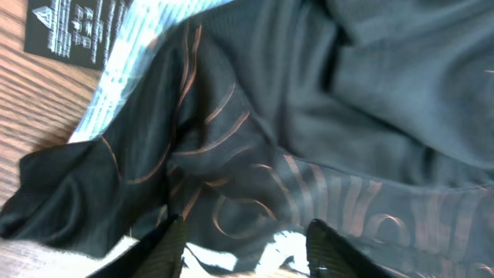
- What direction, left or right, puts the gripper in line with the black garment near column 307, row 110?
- It's right for the black garment near column 307, row 110.
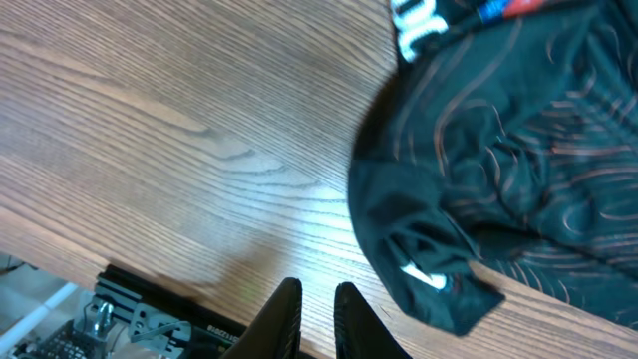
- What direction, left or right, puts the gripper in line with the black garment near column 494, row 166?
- It's right for the black garment near column 494, row 166.
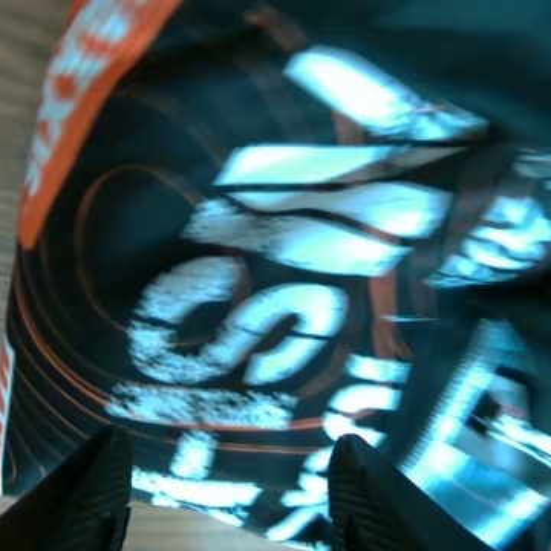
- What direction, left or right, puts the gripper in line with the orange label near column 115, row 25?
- It's left for the orange label near column 115, row 25.
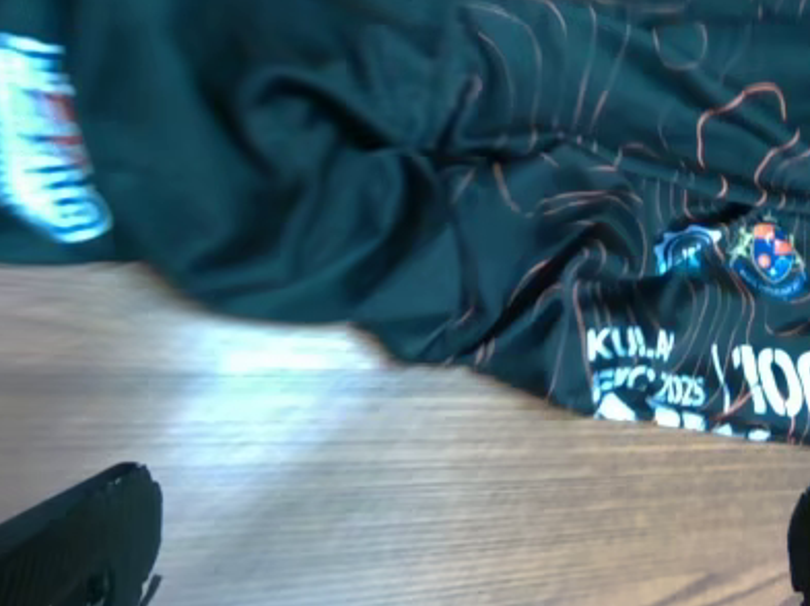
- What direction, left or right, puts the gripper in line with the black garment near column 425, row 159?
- It's left for the black garment near column 425, row 159.
